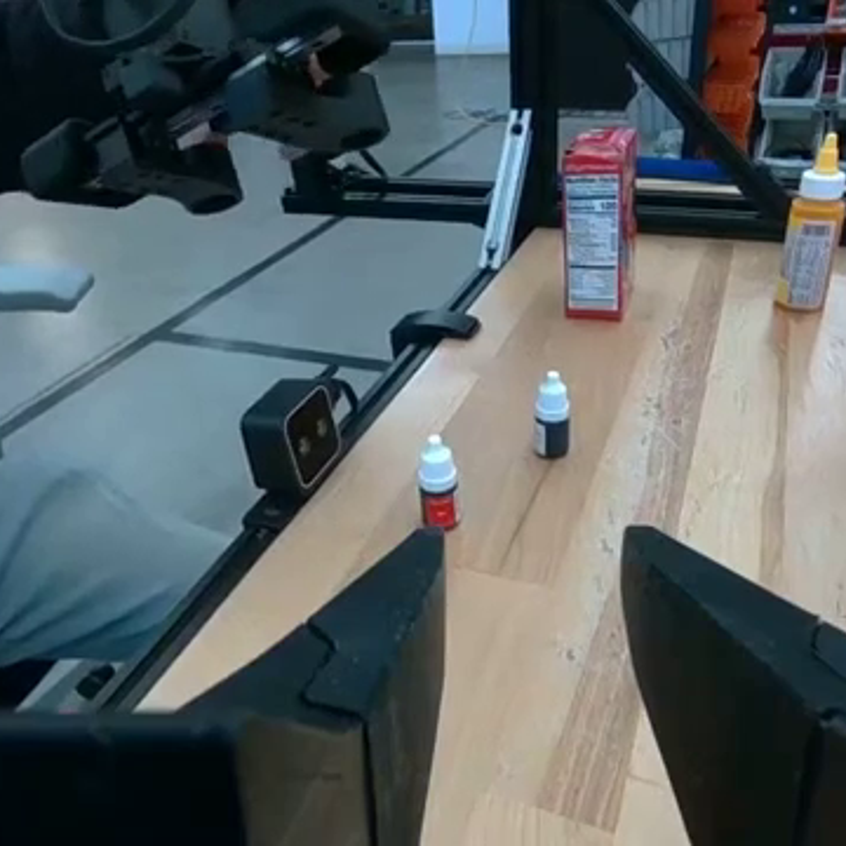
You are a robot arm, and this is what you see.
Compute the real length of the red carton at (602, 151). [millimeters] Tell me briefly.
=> Probably 128 mm.
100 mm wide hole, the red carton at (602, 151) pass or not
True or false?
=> true
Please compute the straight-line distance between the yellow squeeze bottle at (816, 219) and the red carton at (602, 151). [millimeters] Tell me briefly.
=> ~155 mm
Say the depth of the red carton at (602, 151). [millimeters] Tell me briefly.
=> It's roughly 499 mm from the lens.
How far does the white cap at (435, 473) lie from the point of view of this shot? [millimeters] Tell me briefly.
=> It's roughly 357 mm from the lens.
